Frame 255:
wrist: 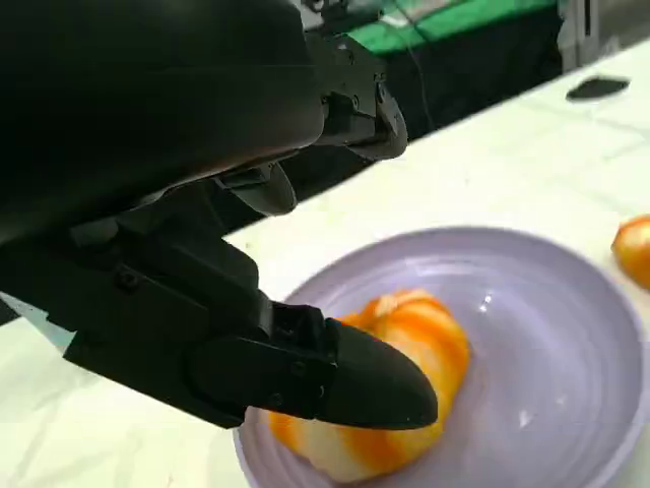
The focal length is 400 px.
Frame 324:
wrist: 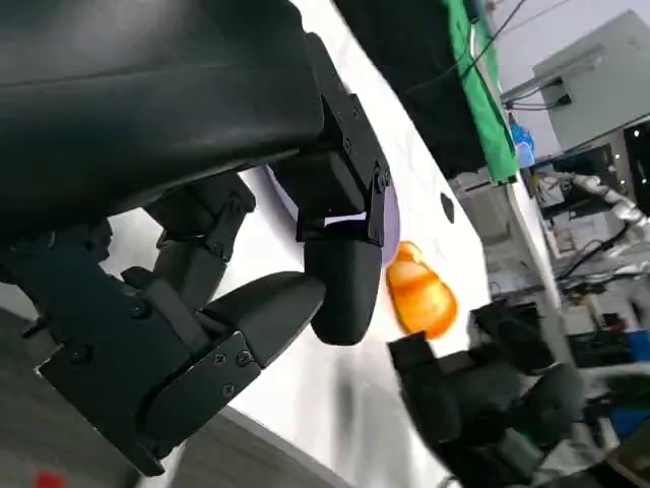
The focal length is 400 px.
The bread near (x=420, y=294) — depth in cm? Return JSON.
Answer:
{"result_cm": 38.4}
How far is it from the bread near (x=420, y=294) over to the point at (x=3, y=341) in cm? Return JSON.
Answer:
{"result_cm": 76.4}
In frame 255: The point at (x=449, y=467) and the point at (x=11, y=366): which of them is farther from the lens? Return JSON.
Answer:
{"result": "point at (x=11, y=366)"}
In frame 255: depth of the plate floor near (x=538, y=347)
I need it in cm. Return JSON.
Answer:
{"result_cm": 19.6}
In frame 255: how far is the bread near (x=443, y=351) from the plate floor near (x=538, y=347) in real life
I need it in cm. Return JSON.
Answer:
{"result_cm": 5.7}
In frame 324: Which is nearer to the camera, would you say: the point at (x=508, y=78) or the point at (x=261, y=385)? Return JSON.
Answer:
{"result": "point at (x=261, y=385)"}
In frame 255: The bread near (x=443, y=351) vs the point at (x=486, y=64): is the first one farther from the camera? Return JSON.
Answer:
{"result": false}
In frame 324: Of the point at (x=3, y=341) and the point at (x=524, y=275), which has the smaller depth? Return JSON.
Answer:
{"result": "point at (x=3, y=341)"}
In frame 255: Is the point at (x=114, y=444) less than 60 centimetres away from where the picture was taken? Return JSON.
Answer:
{"result": true}
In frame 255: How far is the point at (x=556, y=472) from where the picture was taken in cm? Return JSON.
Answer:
{"result_cm": 14.5}
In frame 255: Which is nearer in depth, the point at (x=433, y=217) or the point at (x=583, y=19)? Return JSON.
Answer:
{"result": "point at (x=433, y=217)"}
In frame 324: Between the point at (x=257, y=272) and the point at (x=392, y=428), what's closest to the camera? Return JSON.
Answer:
{"result": "point at (x=257, y=272)"}
